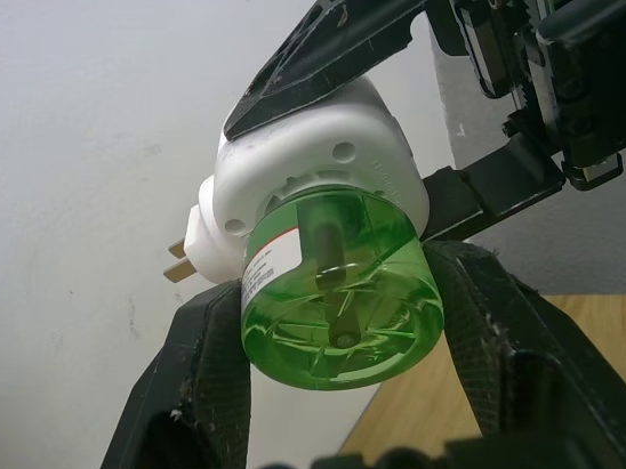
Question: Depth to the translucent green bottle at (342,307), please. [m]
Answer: 0.088

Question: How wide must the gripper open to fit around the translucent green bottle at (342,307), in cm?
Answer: 3.8

